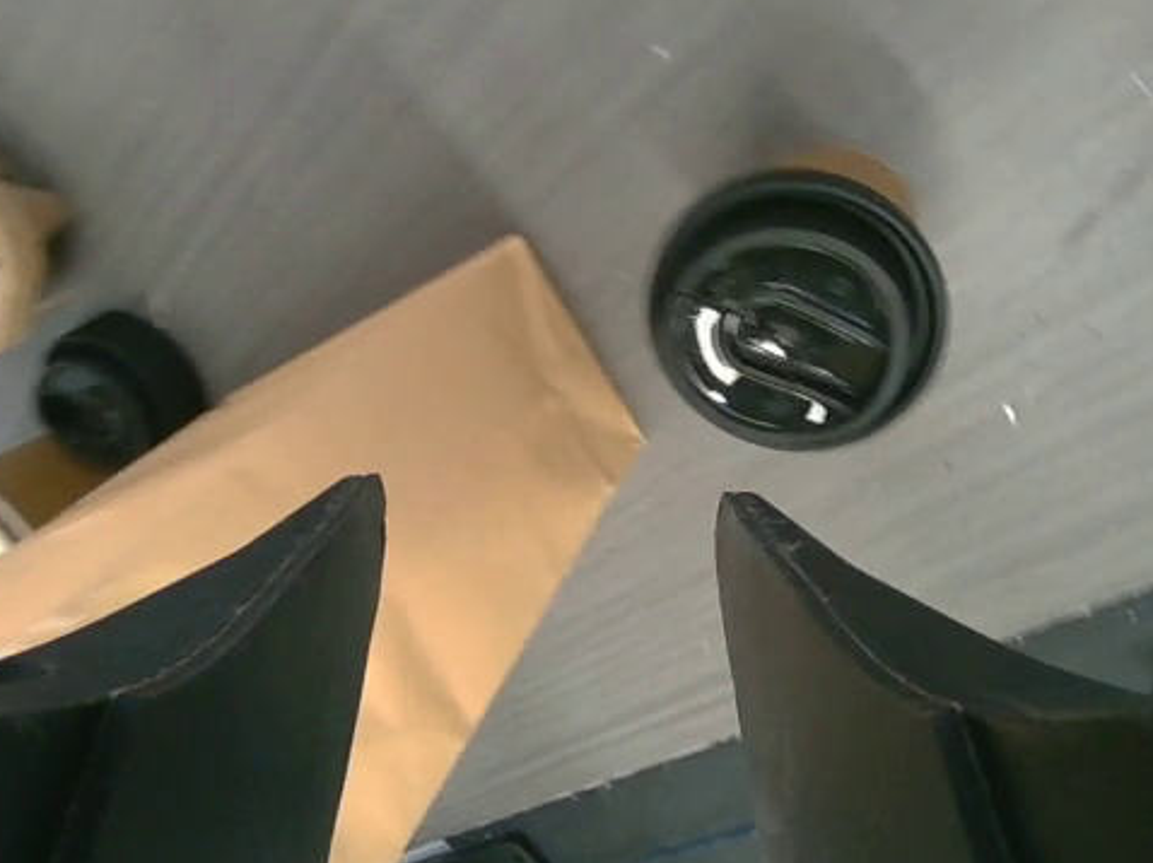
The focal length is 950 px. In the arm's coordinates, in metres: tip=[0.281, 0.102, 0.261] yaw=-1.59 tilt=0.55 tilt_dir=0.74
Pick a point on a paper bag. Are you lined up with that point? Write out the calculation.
Paper bag: at (469, 394)
Where the gripper would land: (752, 253)
Offset right in the image ≈ -0.102 m
Offset up in the image ≈ -0.072 m
Image right, in the arm's axes = (cos(yaw), sin(yaw)) = (cos(-1.59), sin(-1.59)) = (-0.019, -1.000)
Image up, in the arm's axes = (-sin(yaw), cos(yaw)) = (1.000, -0.019)
Move = offset right × image right + offset up × image up = -0.102 × (-0.019, -1.000) + (-0.072) × (1.000, -0.019) = (-0.070, 0.103) m
Target = tip + move = (0.281, 0.102) + (-0.070, 0.103) = (0.211, 0.205) m
Distance to move = √((-0.070)² + 0.103²) = 0.125 m
Lined up (within 0.02 m)? 0.125 ≥ 0.02, so no
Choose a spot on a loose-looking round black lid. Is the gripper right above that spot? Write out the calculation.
Loose-looking round black lid: at (799, 297)
Where the gripper would land: (752, 253)
Offset right in the image ≈ 0.014 m
Offset up in the image ≈ -0.011 m
Image right, in the arm's axes = (cos(yaw), sin(yaw)) = (cos(-1.59), sin(-1.59)) = (-0.019, -1.000)
Image up, in the arm's axes = (-sin(yaw), cos(yaw)) = (1.000, -0.019)
Move = offset right × image right + offset up × image up = 0.014 × (-0.019, -1.000) + (-0.011) × (1.000, -0.019) = (-0.011, -0.014) m
Target = tip + move = (0.281, 0.102) + (-0.011, -0.014) = (0.270, 0.088) m
Distance to move = √((-0.011)² + (-0.014)²) = 0.018 m
Lined up (within 0.02 m)? 0.018 < 0.02, so yes
